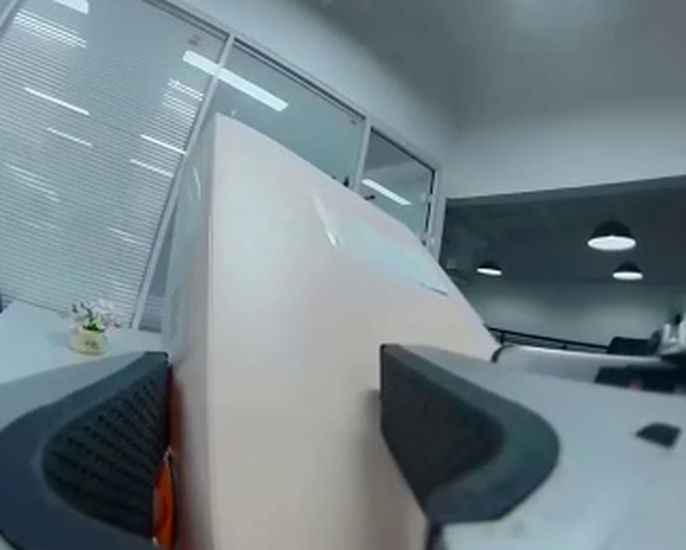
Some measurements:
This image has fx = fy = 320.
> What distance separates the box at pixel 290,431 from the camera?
~3.5 inches
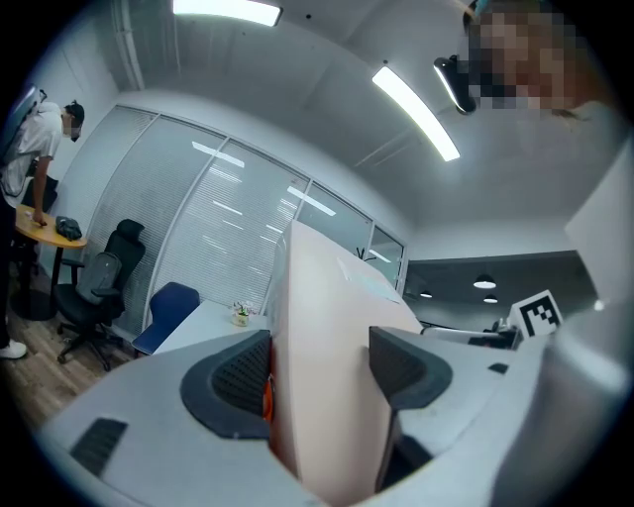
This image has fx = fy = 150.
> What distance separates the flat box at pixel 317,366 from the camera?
~2.8 inches
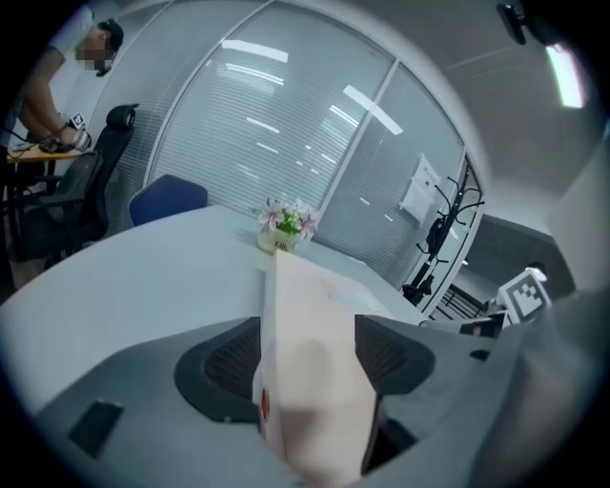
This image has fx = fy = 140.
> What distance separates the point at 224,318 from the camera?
~6.2 inches
